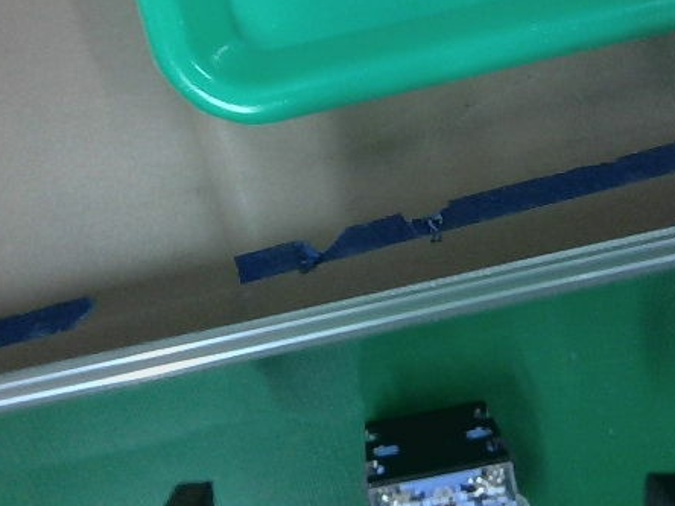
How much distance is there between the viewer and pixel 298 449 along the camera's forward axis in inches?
7.30

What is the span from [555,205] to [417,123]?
2.16 inches

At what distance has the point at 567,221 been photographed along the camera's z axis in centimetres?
23.7

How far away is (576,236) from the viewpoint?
0.238 m

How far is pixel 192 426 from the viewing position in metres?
0.184

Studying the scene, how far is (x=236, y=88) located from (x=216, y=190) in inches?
1.71

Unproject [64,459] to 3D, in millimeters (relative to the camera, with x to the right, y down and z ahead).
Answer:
(-70, 53, 185)

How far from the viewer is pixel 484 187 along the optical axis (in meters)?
0.235

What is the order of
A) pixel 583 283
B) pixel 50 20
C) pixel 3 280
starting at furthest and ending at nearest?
pixel 3 280, pixel 50 20, pixel 583 283

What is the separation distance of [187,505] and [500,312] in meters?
0.086

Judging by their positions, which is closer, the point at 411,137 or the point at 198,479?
the point at 198,479

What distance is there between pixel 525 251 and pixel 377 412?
0.292 feet

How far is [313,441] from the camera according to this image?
0.185 metres

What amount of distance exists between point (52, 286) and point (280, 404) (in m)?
0.107

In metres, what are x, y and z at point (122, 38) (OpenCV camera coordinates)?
(-0.067, -0.067, 0.224)

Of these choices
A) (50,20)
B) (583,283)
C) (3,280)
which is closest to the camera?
(583,283)

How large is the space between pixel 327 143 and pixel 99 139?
0.242 ft

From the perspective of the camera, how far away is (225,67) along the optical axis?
0.208 meters

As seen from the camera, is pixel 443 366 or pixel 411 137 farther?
pixel 411 137

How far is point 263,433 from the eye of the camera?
0.185 metres

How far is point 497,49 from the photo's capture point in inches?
7.79

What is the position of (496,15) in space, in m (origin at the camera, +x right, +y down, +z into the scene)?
(0.048, -0.071, 0.208)
